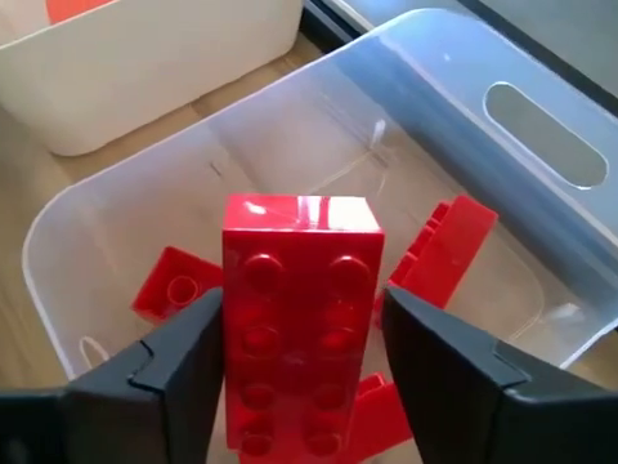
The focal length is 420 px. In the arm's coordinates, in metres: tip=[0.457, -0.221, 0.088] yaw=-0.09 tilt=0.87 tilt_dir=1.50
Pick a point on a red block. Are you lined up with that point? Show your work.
Red block: at (299, 321)
Spot straight below the gripper: (309, 304)
Error right in the image ≈ -0.003 m
Error up in the image ≈ -0.009 m
Image right, in the arm's axes = (cos(yaw), sin(yaw)) = (cos(-0.09), sin(-0.09)) = (0.996, -0.090)
Image up, in the arm's axes = (-sin(yaw), cos(yaw)) = (0.090, 0.996)
Move = error right · image right + error up · image up = -0.003 · (0.996, -0.090) + (-0.009) · (0.090, 0.996) = (-0.004, -0.009) m
New position = tip + move = (0.457, -0.221) + (-0.004, -0.009) = (0.453, -0.230) m
Distance to move = √((-0.004)² + (-0.009)²) = 0.010 m
Lined up (within 0.02 m)? 0.010 < 0.02, so yes
